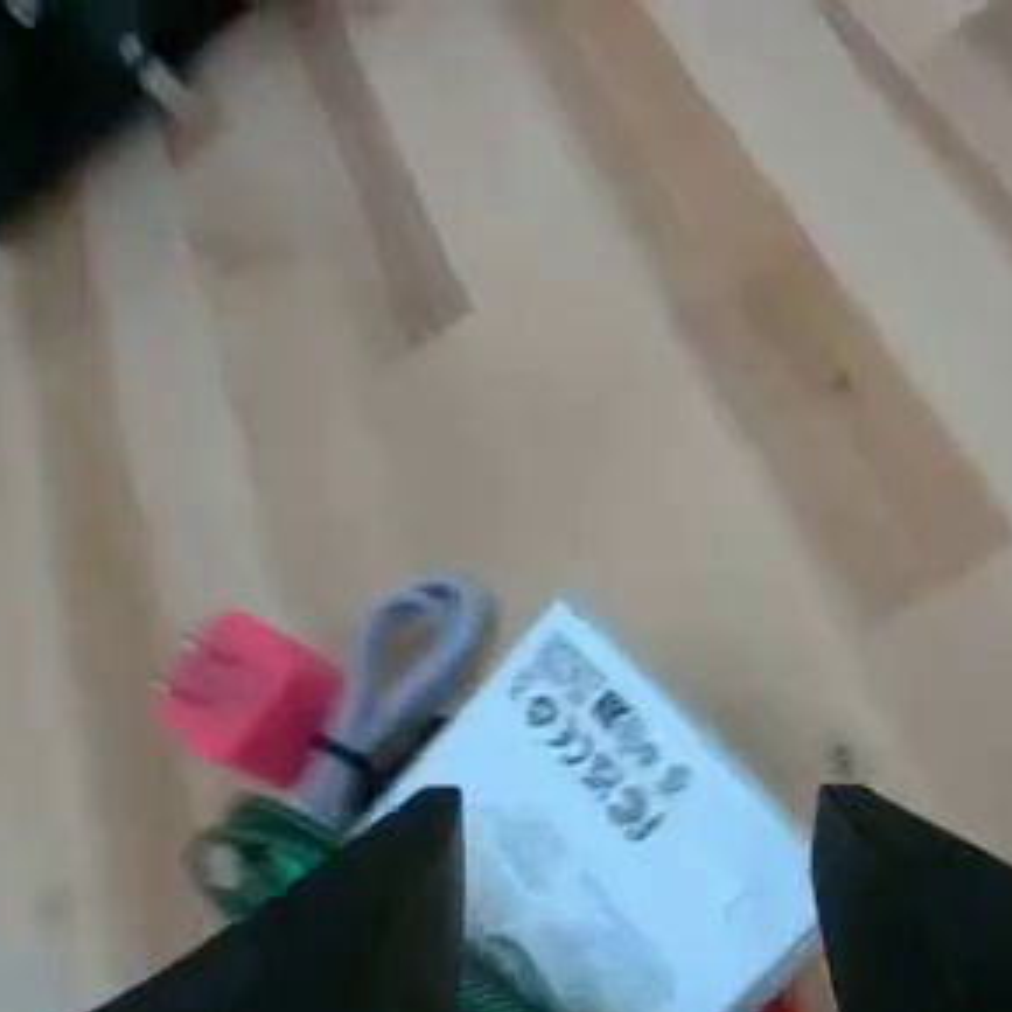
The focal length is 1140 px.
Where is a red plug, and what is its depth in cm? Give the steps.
Location: (246, 688)
Endpoints: (175, 660), (316, 730)
Apparent span = √((316 − 175)² + (730 − 660)²) = 157 px
Actual span ≈ 4.0 cm
Distance = focal length × actual span ÷ apparent span = 1140 × 4.0 ÷ 157 = 29.0 cm
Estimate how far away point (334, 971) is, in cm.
6.9
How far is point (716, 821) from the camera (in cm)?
20.0
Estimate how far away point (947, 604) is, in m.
0.243
